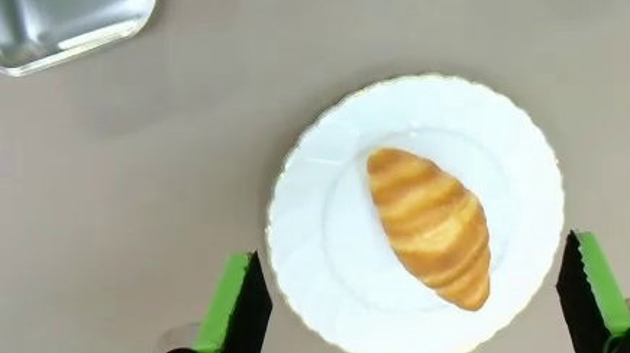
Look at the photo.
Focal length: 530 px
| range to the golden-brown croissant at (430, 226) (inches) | 13.3 |
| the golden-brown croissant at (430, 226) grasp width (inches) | 2.7 |
